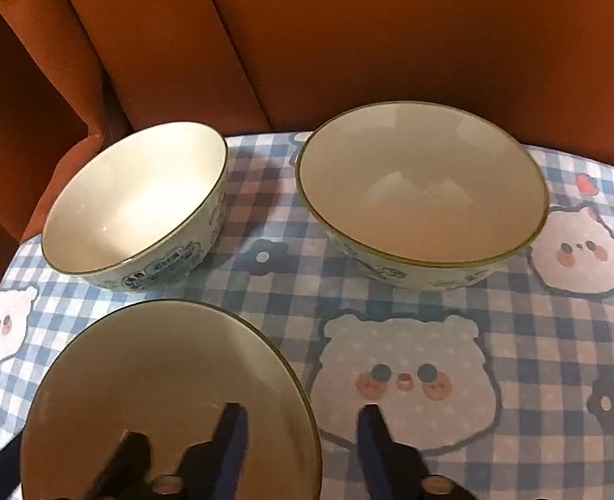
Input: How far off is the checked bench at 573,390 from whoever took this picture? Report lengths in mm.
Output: 157
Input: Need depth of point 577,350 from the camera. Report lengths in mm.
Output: 171
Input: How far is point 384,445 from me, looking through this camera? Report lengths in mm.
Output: 87
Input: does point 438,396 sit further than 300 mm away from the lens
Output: no
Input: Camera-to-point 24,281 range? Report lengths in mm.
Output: 273
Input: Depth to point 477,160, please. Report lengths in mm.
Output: 196
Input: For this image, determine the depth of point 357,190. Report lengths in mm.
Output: 213
